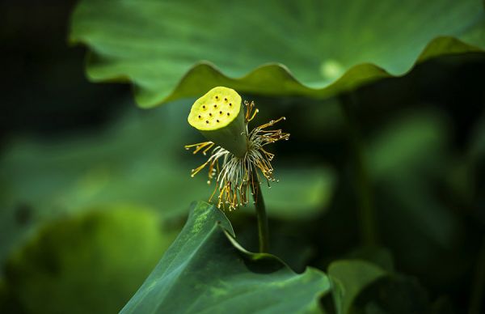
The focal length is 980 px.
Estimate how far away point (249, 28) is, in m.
0.826
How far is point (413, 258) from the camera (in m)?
0.977
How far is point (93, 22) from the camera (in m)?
0.823
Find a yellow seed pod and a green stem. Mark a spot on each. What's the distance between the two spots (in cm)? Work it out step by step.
Yellow seed pod: pixel (221, 119), depth ≈ 53.9 cm
Green stem: pixel (360, 175), depth ≈ 81.5 cm
Difference across the image ≈ 11.6 cm
Depth difference = 81.5 - 53.9 = 27.6 cm
Straight-line distance = √(difference across the image² + depth difference²) = √(11.6² + 27.6²) = 29.9 cm
